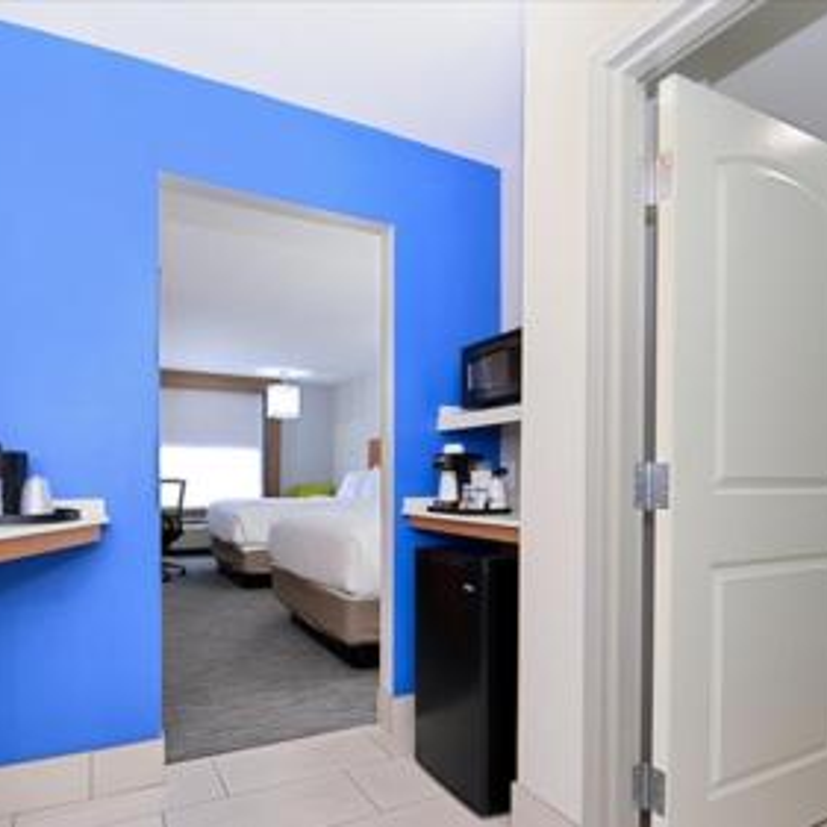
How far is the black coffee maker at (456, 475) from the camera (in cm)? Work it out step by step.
Endpoints: (460, 442), (439, 509)
True size ≈ 29.1 cm
Size in pixels = sqrt((460 - 439)^2 + (509 - 442)^2) = 70 px
Focal length ≈ 590 px
Distance = focal length * true size / size in pixels = 590 * 29.1 / 70 = 245.3 cm
